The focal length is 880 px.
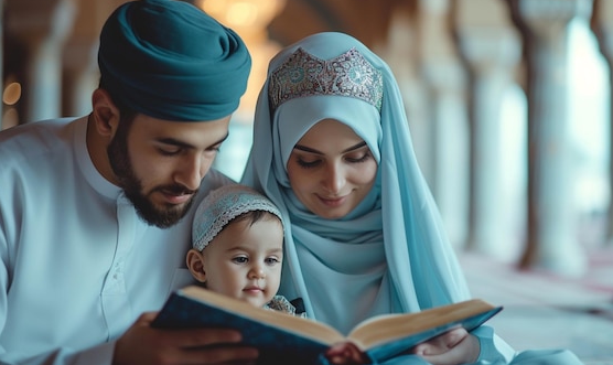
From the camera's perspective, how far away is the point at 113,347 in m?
1.96

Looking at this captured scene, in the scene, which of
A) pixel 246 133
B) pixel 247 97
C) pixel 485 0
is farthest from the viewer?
pixel 246 133

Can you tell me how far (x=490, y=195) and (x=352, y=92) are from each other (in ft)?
33.5

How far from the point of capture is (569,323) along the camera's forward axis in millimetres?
5650

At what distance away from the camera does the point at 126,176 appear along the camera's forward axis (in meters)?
2.27

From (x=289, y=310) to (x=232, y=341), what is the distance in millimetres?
633

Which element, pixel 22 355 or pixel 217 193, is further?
pixel 217 193

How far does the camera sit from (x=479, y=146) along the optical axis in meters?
12.5

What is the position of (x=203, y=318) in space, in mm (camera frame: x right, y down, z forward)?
(-212, 278, 1806)

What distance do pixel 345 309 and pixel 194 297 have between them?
0.93 metres

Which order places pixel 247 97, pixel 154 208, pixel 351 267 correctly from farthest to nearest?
pixel 247 97
pixel 351 267
pixel 154 208

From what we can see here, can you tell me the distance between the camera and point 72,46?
1481cm

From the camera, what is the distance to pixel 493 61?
11903 millimetres

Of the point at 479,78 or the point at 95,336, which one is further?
the point at 479,78

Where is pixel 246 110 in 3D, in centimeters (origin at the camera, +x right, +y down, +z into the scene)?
(-170, -203, 2500)

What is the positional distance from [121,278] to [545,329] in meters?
3.63

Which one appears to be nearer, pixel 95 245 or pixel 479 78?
pixel 95 245

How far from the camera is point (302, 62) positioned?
105 inches

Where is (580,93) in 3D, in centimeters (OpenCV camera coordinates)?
(775, -253, 2477)

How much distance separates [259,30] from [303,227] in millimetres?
13925

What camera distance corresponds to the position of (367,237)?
8.71ft

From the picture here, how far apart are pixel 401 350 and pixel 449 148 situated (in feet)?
42.5

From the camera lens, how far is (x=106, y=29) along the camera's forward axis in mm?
2297
